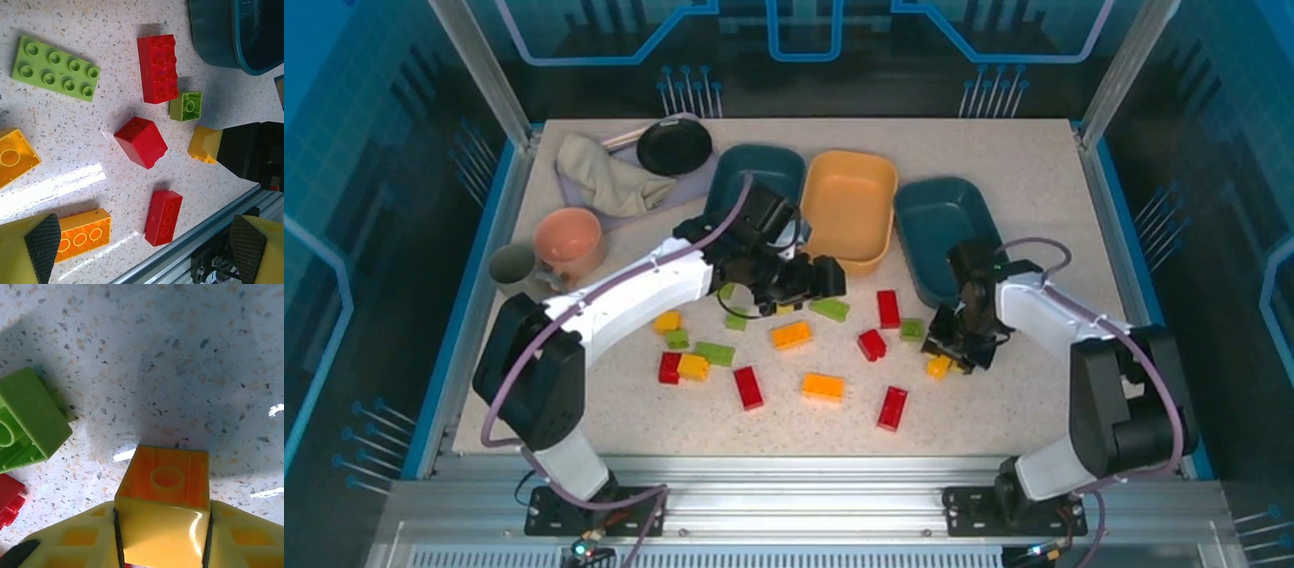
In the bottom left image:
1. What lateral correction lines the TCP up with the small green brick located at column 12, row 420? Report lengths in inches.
It's 2.2 inches to the left.
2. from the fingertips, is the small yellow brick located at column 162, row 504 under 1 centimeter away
no
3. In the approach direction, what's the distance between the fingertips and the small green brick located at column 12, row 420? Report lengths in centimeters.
About 0.7 centimeters.
